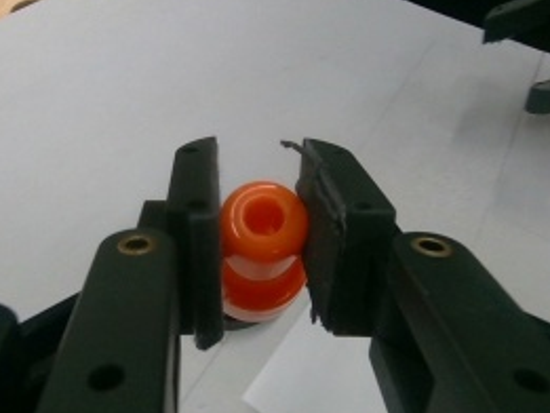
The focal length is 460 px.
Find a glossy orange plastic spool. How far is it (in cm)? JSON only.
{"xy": [262, 211], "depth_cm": 10.6}
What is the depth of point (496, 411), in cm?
4.8
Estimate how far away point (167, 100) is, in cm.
32.6
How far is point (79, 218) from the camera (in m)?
0.256
